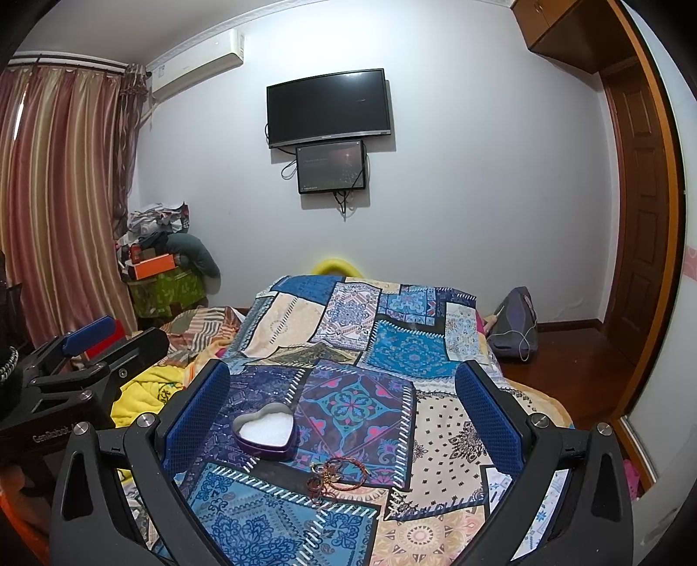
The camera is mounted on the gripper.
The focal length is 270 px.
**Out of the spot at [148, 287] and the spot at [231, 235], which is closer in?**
The spot at [148, 287].

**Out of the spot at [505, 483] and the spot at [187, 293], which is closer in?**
The spot at [505, 483].

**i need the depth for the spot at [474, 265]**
1.49 m.

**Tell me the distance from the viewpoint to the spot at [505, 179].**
1.28 m.

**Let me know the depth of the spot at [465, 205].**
1.39 m.

